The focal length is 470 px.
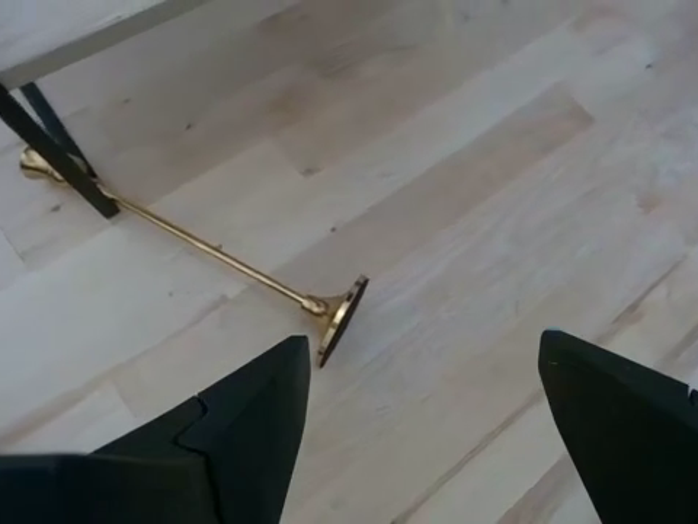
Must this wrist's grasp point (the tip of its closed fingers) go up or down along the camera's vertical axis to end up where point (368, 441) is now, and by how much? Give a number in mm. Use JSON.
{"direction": "down", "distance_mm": 105}

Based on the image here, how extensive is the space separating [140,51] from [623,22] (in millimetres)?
453

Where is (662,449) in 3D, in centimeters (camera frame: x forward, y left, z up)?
(6.4, -4.5, -2.7)

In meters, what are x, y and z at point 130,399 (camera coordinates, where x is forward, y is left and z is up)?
(0.320, 0.145, -0.092)

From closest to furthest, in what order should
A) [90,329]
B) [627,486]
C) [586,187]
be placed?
[627,486]
[90,329]
[586,187]

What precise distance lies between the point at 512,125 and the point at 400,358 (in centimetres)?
22.8

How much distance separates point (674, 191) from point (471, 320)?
235mm

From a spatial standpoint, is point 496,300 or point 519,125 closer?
point 496,300

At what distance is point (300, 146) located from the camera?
381 mm

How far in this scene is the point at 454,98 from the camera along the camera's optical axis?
0.409 meters

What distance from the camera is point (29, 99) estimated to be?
14.44 inches

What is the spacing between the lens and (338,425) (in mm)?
328

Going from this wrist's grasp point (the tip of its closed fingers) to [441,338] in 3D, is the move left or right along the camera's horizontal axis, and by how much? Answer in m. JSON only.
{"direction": "right", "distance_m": 0.053}

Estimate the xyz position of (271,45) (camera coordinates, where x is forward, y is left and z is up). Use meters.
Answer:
(0.403, 0.065, 0.182)

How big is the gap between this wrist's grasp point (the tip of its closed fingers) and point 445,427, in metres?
0.252

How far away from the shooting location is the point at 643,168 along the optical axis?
1.351 feet

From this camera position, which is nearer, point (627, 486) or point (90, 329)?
point (627, 486)

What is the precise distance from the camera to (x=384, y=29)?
0.421 m

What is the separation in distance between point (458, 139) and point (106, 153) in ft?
0.913

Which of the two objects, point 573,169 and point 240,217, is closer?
point 240,217

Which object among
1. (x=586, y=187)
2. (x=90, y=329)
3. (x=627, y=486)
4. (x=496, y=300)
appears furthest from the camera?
(x=586, y=187)

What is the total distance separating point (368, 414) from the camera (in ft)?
1.088

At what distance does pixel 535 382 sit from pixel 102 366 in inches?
12.17

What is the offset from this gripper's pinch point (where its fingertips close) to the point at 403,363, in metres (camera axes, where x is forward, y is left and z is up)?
(0.235, -0.024, -0.054)

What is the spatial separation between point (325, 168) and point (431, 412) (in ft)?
0.668

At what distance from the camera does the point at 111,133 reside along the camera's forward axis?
0.368 m

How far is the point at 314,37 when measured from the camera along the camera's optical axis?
0.410 metres
